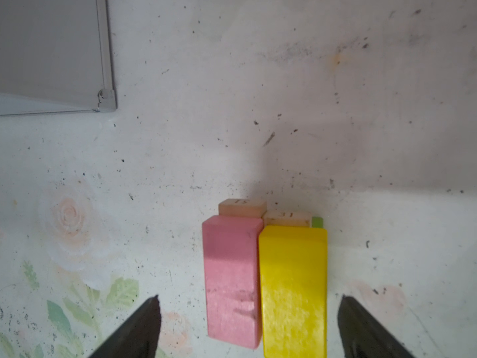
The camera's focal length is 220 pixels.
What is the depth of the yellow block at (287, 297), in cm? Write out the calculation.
Actual size ≈ 2.9 cm
Edges: (261, 297), (325, 297)
Size in pixels = 325 − 261 = 64 px
Depth = focal length × actual size ÷ size in pixels = 220 × 2.9 ÷ 64 = 10.0 cm
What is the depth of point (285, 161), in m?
0.151
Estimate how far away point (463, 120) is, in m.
0.119
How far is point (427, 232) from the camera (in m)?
0.132
